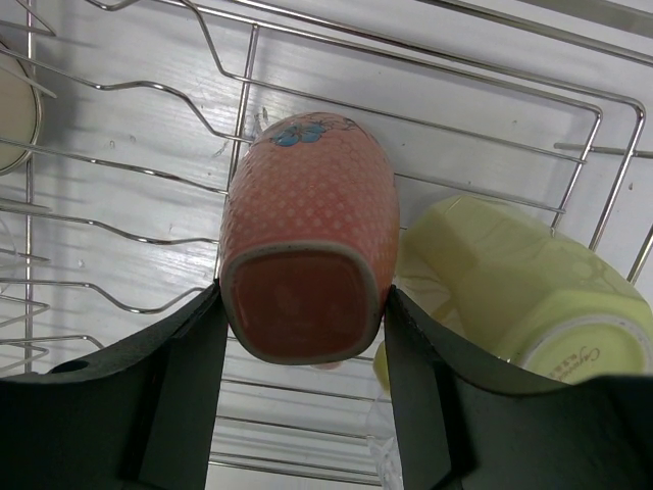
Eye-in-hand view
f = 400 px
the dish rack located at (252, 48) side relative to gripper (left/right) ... left
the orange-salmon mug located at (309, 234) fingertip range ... 33 millimetres
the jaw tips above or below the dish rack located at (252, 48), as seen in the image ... below
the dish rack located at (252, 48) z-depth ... 224 millimetres
